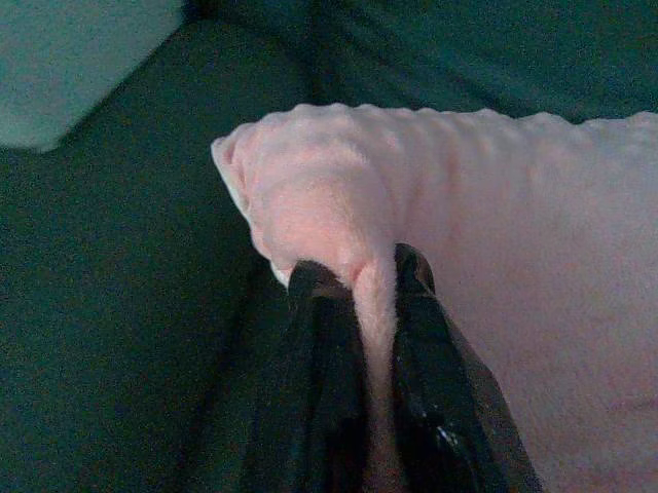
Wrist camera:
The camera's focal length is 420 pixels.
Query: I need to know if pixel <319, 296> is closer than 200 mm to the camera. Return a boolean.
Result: true
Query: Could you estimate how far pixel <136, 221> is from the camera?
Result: Its depth is about 313 mm.
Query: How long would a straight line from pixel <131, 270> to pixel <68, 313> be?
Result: 49 mm
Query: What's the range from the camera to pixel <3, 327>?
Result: 242 mm from the camera.
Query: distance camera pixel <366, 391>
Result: 63 mm or so.
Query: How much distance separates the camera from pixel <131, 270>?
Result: 296 mm.
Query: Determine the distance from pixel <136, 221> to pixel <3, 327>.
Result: 107 mm
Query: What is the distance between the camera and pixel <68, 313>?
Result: The camera is 261 mm from pixel <68, 313>.
